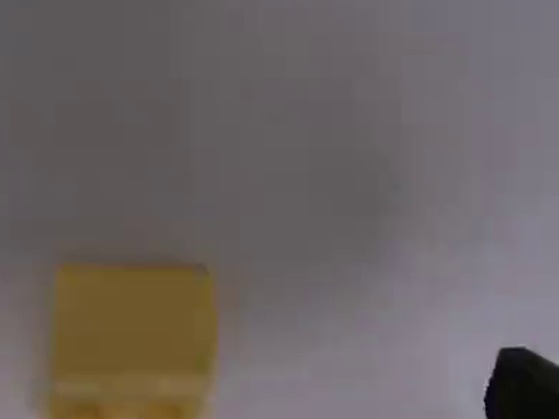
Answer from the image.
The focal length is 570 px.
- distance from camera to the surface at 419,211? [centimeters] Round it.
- 13 cm
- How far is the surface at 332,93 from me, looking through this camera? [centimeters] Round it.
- 11 cm
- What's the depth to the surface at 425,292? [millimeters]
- 144 mm
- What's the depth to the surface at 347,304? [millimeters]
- 139 mm
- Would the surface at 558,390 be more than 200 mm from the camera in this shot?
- No
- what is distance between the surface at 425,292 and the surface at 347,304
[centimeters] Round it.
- 2 cm
